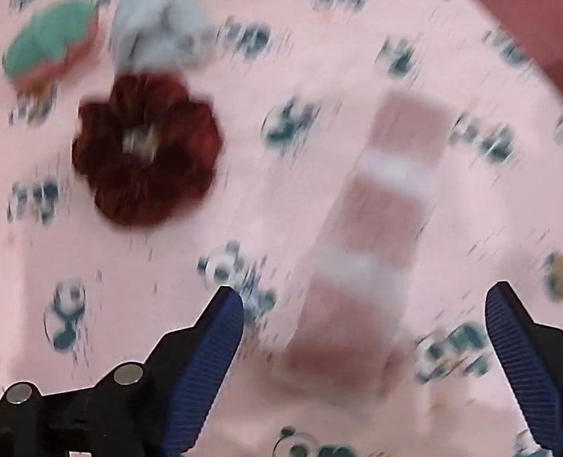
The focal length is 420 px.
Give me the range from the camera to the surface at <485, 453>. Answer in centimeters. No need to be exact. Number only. 15
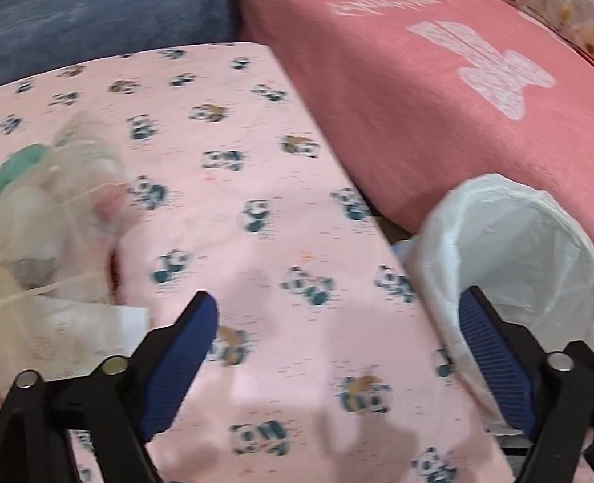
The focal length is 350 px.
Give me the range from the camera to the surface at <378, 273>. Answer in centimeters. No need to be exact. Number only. 28
